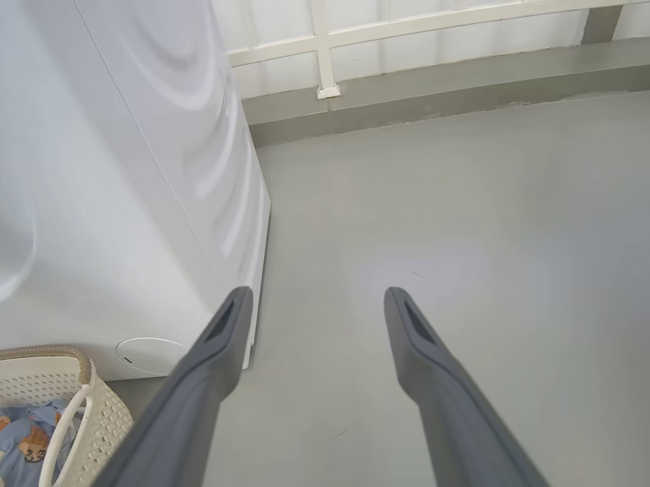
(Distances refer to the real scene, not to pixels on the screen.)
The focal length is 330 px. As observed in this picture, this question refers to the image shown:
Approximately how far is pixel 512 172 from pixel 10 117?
80.1 centimetres

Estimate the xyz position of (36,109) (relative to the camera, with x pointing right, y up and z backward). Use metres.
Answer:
(-0.190, 0.089, -0.205)

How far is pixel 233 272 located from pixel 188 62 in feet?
0.869

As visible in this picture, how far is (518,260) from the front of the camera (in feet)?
1.801

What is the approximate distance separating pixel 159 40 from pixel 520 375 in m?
0.546

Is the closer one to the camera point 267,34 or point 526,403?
point 526,403

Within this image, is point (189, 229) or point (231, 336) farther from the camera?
point (189, 229)

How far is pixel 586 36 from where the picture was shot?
3.482ft

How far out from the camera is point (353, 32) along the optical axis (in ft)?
3.073

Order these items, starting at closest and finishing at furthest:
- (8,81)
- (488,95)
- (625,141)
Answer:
(8,81)
(625,141)
(488,95)

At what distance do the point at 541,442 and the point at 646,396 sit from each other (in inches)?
5.36

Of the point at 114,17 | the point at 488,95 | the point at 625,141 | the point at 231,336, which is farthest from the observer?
the point at 488,95

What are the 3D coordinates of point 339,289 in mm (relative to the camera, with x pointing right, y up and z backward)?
(24, -77, -561)

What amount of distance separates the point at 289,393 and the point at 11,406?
0.405 m

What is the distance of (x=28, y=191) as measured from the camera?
248 millimetres

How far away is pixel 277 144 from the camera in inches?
40.25

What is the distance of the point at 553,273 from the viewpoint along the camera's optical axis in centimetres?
51.9

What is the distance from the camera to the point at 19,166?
234 millimetres

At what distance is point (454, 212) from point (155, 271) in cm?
54.6

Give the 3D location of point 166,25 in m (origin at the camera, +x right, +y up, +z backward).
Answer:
(-0.163, 0.225, -0.330)

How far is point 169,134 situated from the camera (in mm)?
317

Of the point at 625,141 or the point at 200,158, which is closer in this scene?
the point at 200,158

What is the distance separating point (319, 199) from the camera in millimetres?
766
